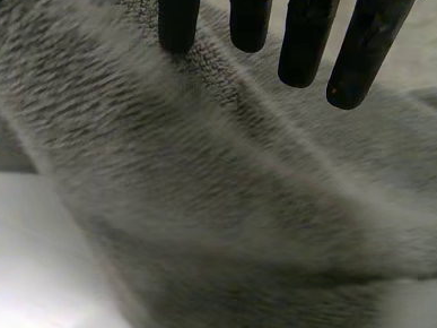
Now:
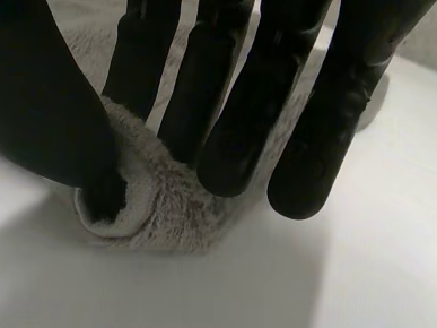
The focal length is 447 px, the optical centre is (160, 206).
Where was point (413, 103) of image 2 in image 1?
out of view
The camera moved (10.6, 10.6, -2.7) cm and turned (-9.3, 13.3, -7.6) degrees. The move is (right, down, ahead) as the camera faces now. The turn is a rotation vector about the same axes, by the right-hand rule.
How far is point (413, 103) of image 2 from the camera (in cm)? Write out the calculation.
Match in image 1: out of view, so can't triangulate
Depth by eye ≈ 47.9 cm
